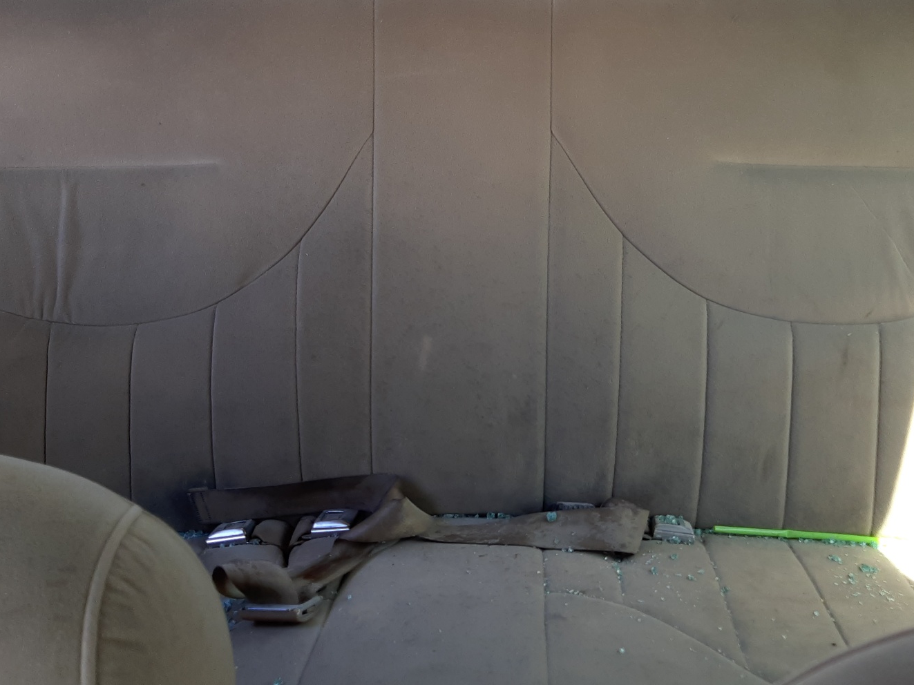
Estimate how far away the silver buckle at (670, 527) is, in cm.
95.0
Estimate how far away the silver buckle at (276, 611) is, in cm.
86.0
